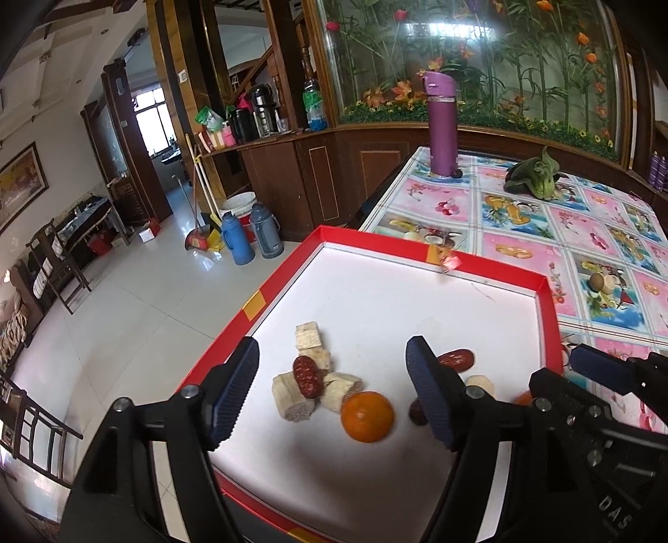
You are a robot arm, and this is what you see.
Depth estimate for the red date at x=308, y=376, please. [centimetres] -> 15.0
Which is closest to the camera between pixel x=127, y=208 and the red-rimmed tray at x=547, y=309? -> red-rimmed tray at x=547, y=309
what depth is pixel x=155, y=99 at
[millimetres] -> 3212
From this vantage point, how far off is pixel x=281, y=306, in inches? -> 9.6
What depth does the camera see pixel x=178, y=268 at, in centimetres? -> 182.0
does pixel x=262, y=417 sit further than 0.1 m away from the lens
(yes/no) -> yes
